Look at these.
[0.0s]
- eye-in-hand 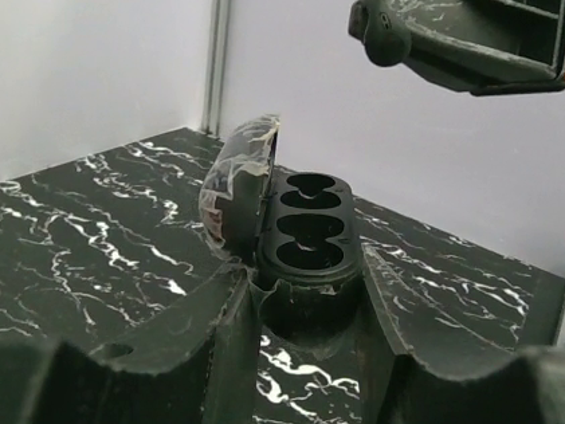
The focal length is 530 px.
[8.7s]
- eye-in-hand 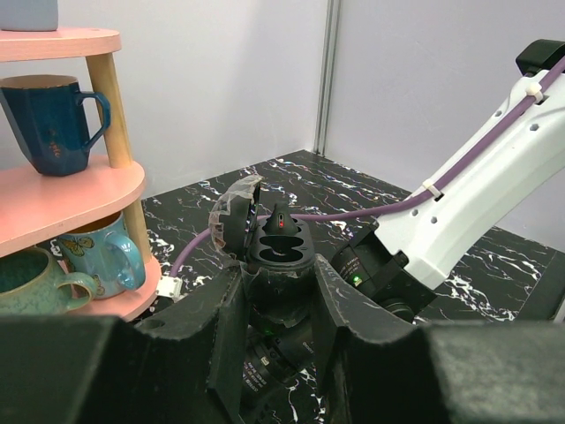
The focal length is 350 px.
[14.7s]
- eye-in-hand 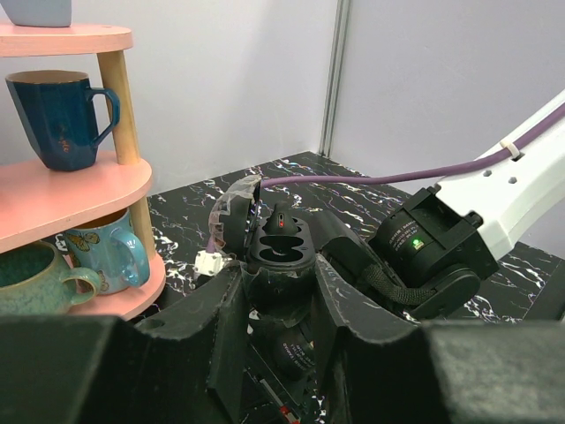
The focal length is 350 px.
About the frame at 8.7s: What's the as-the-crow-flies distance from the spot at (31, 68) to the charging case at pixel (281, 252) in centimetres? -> approx. 63.8 centimetres
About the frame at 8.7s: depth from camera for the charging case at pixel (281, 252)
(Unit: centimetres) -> approx. 12.8 centimetres
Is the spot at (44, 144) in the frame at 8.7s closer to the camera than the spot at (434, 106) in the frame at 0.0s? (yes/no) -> yes
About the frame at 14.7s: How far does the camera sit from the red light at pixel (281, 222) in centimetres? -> approx. 13.6 centimetres
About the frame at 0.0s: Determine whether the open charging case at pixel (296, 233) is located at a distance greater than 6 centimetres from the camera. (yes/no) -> yes
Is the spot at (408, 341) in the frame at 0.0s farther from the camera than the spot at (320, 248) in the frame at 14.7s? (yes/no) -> no
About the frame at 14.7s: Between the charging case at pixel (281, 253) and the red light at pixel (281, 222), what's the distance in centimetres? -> approx. 1.6 centimetres
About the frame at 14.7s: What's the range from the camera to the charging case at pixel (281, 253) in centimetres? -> approx. 12.5 centimetres
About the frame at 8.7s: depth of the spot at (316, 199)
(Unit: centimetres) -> approx. 81.9 centimetres
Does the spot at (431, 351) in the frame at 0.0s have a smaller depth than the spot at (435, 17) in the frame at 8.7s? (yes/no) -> yes
